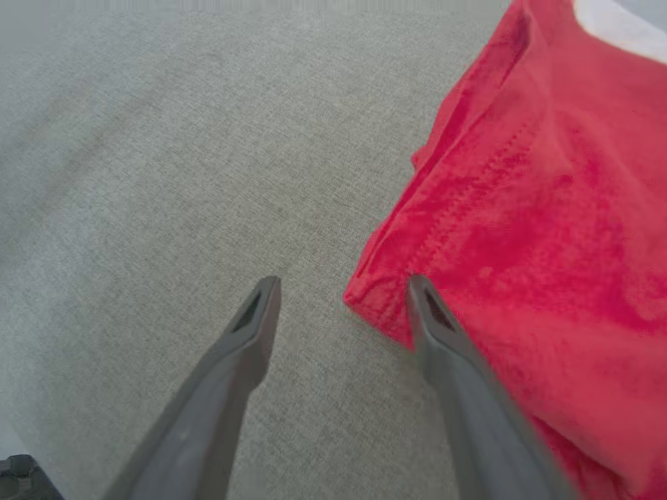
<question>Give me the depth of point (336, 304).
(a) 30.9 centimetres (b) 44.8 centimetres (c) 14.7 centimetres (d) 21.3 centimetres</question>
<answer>(c)</answer>
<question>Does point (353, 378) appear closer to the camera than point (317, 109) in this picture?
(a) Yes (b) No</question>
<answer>(a)</answer>
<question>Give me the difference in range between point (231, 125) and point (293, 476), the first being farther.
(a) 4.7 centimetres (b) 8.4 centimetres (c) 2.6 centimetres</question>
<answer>(b)</answer>
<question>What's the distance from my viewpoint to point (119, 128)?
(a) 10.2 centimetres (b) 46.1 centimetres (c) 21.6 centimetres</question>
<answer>(c)</answer>
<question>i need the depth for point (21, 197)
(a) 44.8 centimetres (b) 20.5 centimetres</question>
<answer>(b)</answer>
